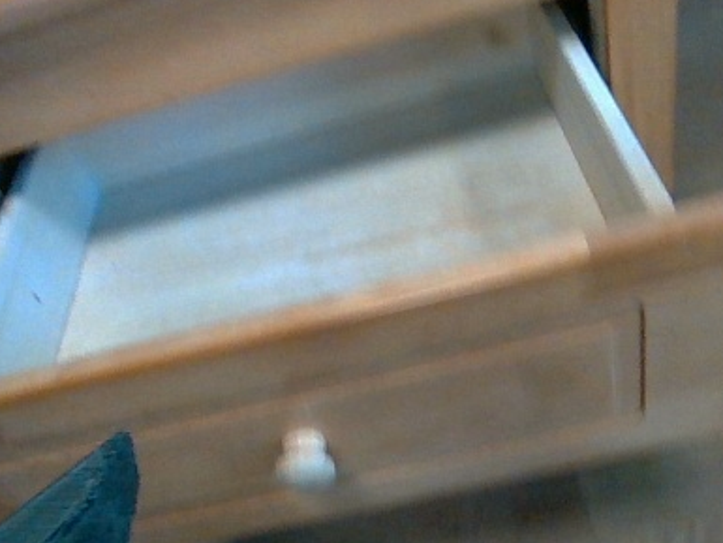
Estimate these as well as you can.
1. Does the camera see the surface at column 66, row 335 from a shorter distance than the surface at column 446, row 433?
No
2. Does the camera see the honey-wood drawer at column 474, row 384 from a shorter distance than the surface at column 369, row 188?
Yes
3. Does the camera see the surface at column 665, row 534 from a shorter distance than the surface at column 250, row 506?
No
